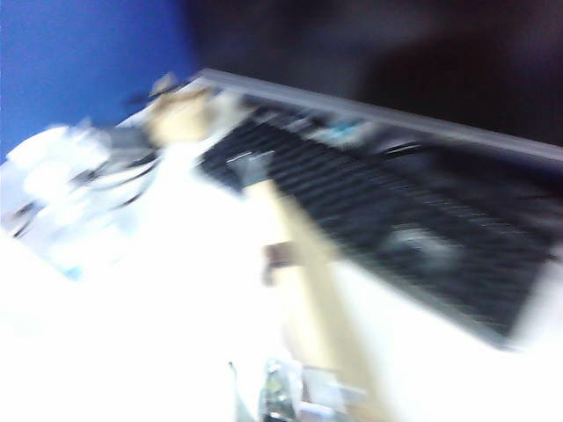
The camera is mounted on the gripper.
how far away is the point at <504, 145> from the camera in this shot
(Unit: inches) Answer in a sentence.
In this image, the depth of the point at <504, 145> is roughly 13.8 inches.
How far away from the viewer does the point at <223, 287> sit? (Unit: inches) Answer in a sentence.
The distance between the lens and the point at <223, 287> is 17.6 inches.
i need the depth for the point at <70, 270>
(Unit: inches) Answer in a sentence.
Along the camera's viewing axis, the point at <70, 270> is 17.2 inches out.
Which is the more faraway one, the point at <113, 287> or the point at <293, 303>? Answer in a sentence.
Comparing how far the point at <113, 287> and the point at <293, 303> are from the camera, the farther is the point at <113, 287>.
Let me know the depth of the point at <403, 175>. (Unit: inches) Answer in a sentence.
The point at <403, 175> sits 18.8 inches from the camera.
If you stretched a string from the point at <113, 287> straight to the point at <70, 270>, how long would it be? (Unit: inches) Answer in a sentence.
The vector from the point at <113, 287> to the point at <70, 270> has a length of 1.9 inches.
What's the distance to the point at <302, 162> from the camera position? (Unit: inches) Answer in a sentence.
The range from the camera to the point at <302, 162> is 20.8 inches.
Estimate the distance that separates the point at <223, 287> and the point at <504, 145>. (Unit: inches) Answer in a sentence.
The 3D distance between the point at <223, 287> and the point at <504, 145> comes to 12.3 inches.
